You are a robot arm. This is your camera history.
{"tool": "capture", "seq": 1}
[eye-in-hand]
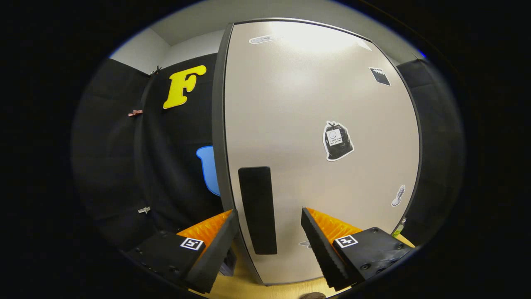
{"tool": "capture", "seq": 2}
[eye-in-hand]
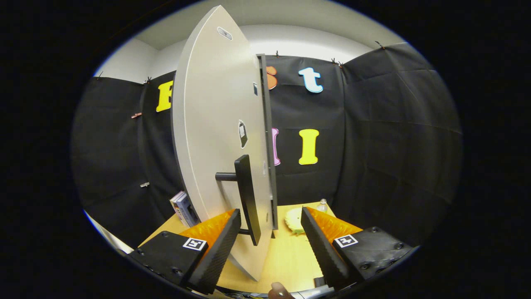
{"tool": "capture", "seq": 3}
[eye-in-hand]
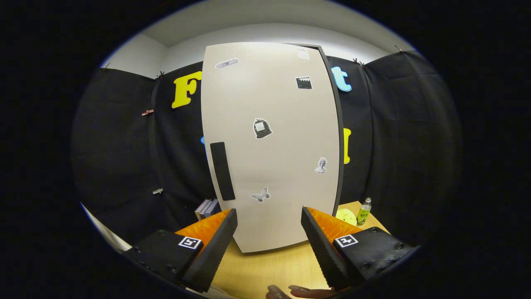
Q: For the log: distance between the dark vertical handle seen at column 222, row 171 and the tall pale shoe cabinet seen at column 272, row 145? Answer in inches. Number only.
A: 5.0
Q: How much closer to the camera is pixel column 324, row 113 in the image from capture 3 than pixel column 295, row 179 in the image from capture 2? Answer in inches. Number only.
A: 29.6
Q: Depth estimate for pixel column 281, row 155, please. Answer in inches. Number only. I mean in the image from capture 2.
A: 39.4
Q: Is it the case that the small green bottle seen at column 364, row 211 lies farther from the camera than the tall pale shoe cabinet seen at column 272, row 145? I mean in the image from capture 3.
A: Yep
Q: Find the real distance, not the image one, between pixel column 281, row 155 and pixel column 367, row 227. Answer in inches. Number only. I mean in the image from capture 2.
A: 38.7
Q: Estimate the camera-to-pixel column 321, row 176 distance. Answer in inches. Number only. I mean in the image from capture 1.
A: 6.1
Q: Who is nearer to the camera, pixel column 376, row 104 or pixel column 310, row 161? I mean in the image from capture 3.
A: pixel column 310, row 161
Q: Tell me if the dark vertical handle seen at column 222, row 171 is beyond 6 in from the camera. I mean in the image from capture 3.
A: Yep
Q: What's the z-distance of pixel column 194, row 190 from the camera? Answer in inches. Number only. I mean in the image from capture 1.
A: 24.3
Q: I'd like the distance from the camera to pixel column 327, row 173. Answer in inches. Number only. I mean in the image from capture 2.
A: 42.4
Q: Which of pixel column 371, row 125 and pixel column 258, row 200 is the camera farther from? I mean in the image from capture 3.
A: pixel column 371, row 125
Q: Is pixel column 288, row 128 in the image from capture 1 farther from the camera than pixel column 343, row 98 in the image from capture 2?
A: Nope
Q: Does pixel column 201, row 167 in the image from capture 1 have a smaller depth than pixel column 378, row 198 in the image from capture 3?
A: Yep
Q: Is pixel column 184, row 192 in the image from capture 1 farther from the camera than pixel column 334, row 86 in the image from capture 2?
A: Nope
